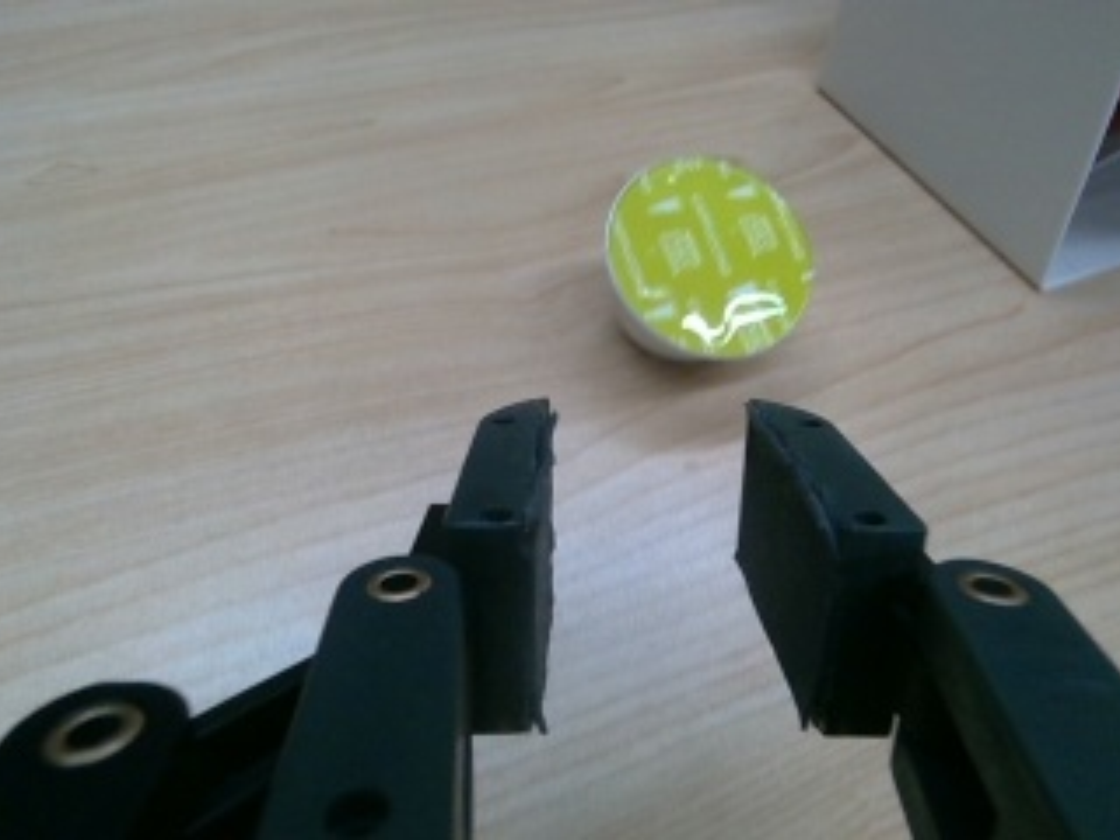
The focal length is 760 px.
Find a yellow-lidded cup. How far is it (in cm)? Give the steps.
Position in the image: (705, 236)
Opposite edges: (607, 259), (810, 259)
Size in the image = 810 - 607 = 203 px
Real size ≈ 5.0 cm
Depth = focal length × real size / size in the image = 760 × 5.0 / 203 = 18.7 cm
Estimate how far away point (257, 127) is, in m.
0.27
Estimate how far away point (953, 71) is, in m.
0.24
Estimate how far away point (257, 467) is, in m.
0.18
